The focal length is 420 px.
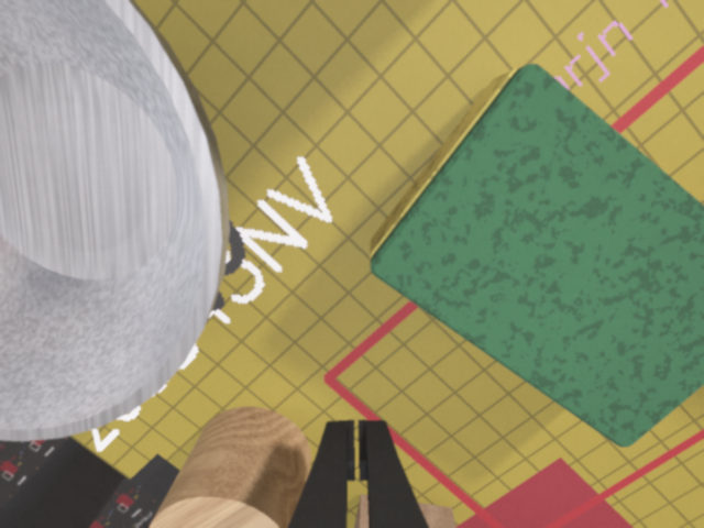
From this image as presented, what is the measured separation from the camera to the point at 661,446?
0.455 feet

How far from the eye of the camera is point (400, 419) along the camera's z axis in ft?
0.459

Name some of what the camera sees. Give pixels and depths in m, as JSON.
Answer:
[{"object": "bowl", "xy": [99, 215], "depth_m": 0.118}, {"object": "cylinder", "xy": [240, 474], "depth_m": 0.114}, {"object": "sponge", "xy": [557, 255], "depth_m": 0.095}]

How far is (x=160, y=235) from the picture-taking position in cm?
11.9

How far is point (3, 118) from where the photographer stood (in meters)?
0.111

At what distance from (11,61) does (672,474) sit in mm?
230

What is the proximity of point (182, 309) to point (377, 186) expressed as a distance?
6.0cm

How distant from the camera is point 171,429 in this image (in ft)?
0.476

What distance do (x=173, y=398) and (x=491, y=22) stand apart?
5.71 inches

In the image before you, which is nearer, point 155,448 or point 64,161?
point 64,161

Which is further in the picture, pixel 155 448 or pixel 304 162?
pixel 155 448

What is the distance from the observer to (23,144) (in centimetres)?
11.3

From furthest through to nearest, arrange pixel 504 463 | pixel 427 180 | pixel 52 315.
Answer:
pixel 504 463 > pixel 52 315 > pixel 427 180

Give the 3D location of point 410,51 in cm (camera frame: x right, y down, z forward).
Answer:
(1.5, -5.3, 10.5)

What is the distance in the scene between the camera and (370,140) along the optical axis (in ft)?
0.369

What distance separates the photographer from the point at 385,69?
0.107 m

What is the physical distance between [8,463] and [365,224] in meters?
1.600

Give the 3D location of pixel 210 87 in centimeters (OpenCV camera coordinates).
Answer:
(-3.7, -4.6, 11.0)
